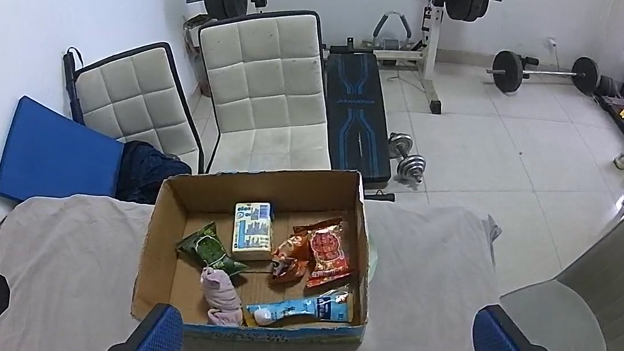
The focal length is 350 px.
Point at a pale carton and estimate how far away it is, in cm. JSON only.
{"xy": [251, 231], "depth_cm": 57.2}
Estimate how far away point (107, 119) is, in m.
1.030
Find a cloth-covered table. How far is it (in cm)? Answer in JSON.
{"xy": [421, 276], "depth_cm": 56.5}
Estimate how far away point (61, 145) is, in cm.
81.4
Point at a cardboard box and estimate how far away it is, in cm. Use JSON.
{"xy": [153, 241], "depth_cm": 51.4}
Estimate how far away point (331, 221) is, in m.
0.594
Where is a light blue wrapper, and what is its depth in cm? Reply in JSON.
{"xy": [298, 310], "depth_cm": 50.8}
